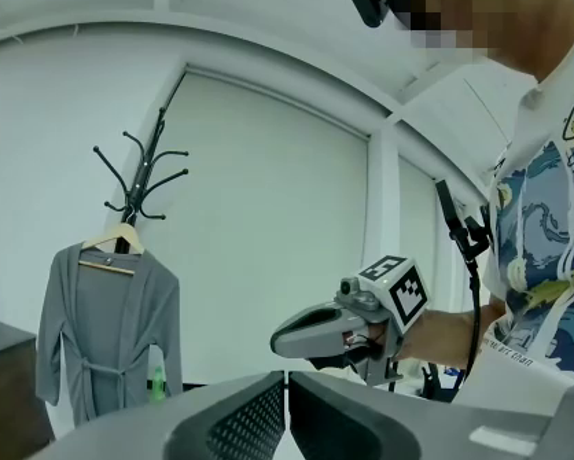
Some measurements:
range the surface at (x=286, y=197) to the robe at pixel (x=109, y=330): 107 cm.
lens-to-robe at pixel (x=109, y=330) distance: 47 cm.
distant one of the surface at (x=136, y=297), the surface at (x=286, y=197): The surface at (x=286, y=197).
closer: the surface at (x=423, y=107) or the surface at (x=136, y=118): The surface at (x=136, y=118).
the surface at (x=136, y=297) ↔ the surface at (x=364, y=225) distance: 137 cm.
closer one (the surface at (x=179, y=225), the surface at (x=364, y=225)): The surface at (x=179, y=225).
the surface at (x=113, y=195) distance from viewpoint: 81 cm.
